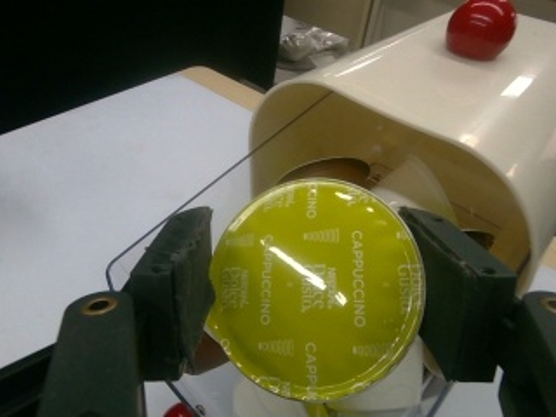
Out of the box located at (442,113) and the capsule located at (315,289), which one is the farther away? Answer: the box
To grasp the capsule located at (315,289), what opening width is needed? Use cm. Round it. Spell it out. Answer: five centimetres
